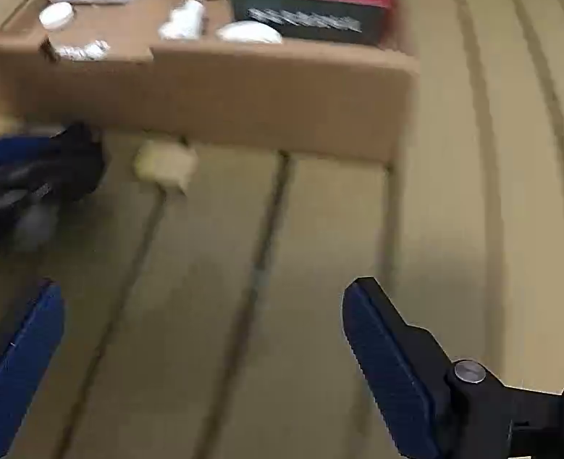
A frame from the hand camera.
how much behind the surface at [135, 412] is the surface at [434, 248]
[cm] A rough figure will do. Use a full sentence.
The depth gap between the surface at [135, 412] and the farther surface at [434, 248] is 4 centimetres.
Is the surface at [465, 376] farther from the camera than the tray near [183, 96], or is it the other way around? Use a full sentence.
In terms of distance to the camera, between the surface at [465, 376] and the tray near [183, 96] the larger belongs to the tray near [183, 96].
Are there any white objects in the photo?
Yes, there are white objects in the photo.
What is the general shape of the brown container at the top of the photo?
The brown container appears to be rectangular.
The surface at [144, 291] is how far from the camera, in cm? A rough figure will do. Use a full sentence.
The camera sees the surface at [144, 291] at a depth of 20 centimetres.
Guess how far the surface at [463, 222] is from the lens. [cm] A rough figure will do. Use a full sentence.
Looking through the camera, the surface at [463, 222] is about 22 centimetres away.
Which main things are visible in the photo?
A brown box holding small items, a grooved surface, a small yellowish object, a blurry dark object and blue-padded gripper fingers.
